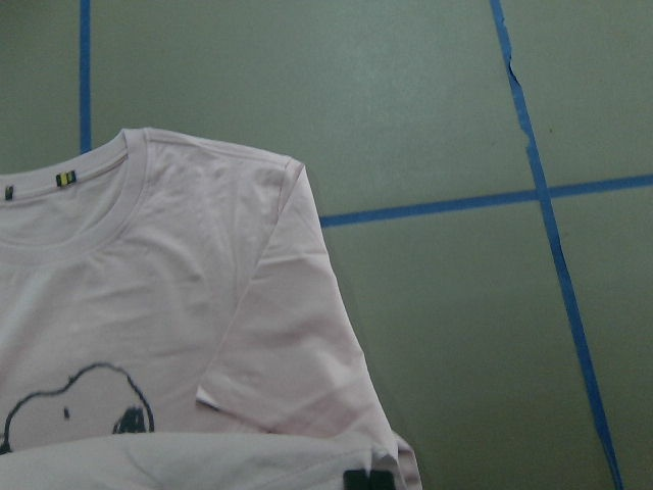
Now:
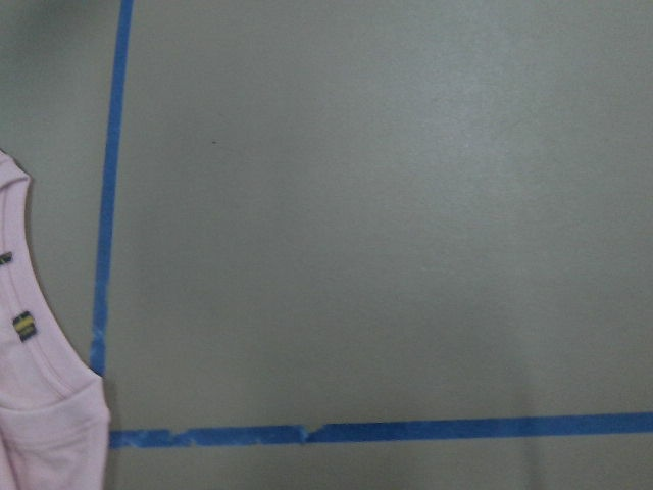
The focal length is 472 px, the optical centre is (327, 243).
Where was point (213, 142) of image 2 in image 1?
[160, 55]
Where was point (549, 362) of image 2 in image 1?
[391, 180]
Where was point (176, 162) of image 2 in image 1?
[133, 70]
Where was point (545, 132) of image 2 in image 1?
[388, 41]
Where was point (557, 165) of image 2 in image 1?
[396, 62]
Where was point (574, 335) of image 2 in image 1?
[407, 163]
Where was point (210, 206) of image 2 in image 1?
[162, 98]
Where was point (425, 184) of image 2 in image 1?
[312, 77]
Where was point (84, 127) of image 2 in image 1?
[58, 47]
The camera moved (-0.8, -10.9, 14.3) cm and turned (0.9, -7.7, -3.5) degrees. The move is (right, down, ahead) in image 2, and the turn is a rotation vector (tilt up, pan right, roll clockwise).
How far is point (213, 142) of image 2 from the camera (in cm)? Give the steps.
Same point in image 1: (160, 55)
Lens distortion: small
Without the rotation = (160, 55) rotated by (-0.9, 7.7, 3.5) degrees = (240, 62)
Disparity in y = 62 - 142 = -80 px
Pixels from centre = 62 - 243 = -181 px
Depth = (focal length × move down - pixels from centre × move ahead) / disparity = (472 × (-10.9) - (-181) × 14.3) / (-80) = (-5144.8 - (-2588.3)) / (-80) = -2556.5 / (-80) = 32.0 cm
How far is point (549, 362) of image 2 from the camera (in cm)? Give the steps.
Same point in image 1: (391, 180)
Lens distortion: small
Without the rotation = (391, 180) rotated by (-0.9, 7.7, 3.5) degrees = (461, 192)
Disparity in y = 192 - 362 = -170 px
Pixels from centre = 192 - 243 = -51 px
Depth = (focal length × move down - pixels from centre × move ahead) / disparity = (472 × (-10.9) - (-51) × 14.3) / (-170) = (-5144.8 - (-729.3)) / (-170) = -4415.5 / (-170) = 26.0 cm
